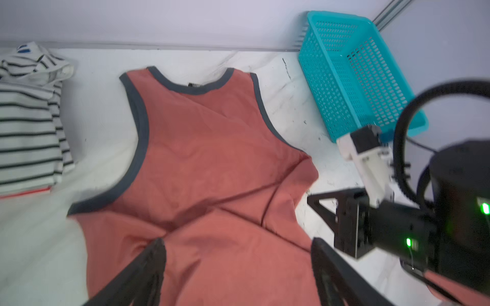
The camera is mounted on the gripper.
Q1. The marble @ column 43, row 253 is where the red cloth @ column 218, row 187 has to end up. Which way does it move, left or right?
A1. left

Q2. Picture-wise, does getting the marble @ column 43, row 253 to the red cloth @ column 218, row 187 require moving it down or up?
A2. up

